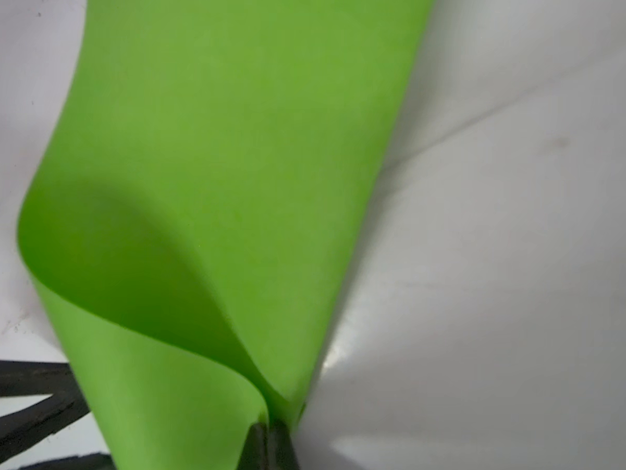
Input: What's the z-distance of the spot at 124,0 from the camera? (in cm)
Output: 8.1
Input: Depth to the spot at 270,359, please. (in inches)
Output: 3.3
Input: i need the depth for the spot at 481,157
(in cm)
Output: 6.2
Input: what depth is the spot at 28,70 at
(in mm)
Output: 120
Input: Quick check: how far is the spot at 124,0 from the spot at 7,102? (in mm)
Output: 98
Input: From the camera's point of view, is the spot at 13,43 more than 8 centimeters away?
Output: Yes.
